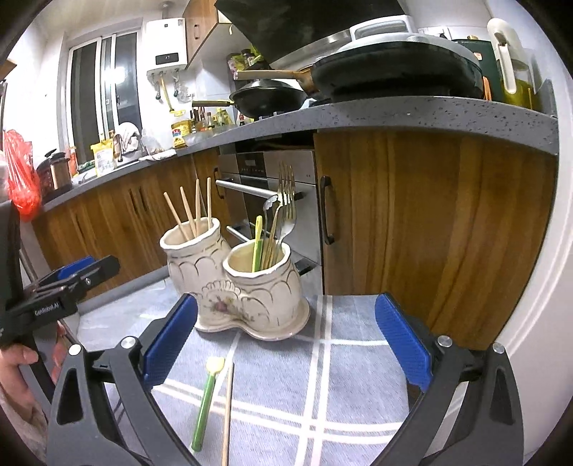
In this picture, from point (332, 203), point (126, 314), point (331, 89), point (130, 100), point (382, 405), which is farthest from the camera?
point (130, 100)

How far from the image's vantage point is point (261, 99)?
0.86 m

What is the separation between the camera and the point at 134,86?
1285mm

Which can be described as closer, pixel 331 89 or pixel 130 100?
pixel 331 89

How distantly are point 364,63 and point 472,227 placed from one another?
264mm

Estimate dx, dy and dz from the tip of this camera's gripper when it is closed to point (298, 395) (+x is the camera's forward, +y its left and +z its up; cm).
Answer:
(6.9, -1.5, -14.2)

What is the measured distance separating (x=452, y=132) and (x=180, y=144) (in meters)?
1.68

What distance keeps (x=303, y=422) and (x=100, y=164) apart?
1916 millimetres

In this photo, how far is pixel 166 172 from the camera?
1166mm

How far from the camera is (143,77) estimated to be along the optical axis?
3.988 feet

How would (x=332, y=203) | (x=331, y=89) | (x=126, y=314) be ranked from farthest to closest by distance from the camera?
1. (x=126, y=314)
2. (x=332, y=203)
3. (x=331, y=89)

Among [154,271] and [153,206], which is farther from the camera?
[154,271]

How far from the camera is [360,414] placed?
162 mm

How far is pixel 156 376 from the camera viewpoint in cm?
6.1

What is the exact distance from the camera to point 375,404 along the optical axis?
168 mm

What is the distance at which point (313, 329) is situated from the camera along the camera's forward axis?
28.5cm

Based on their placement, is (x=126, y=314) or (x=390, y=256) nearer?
(x=390, y=256)

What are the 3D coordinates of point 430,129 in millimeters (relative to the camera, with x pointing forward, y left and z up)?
(216, -191, 138)

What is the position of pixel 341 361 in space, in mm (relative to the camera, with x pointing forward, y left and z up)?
(232, -70, -153)

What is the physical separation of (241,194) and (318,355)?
0.67m

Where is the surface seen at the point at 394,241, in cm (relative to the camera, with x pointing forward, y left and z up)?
(35.1, -19.3, -1.0)

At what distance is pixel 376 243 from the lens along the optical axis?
1.265ft

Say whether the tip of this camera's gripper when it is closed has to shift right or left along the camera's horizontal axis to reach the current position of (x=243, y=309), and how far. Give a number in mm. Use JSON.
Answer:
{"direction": "left", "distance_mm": 48}

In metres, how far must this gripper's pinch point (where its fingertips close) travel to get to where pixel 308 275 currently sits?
0.51

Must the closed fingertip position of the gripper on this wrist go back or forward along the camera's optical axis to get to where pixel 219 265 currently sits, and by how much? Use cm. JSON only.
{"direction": "forward", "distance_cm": 12.3}

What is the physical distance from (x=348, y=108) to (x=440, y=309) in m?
0.37

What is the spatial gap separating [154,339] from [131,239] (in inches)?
54.55
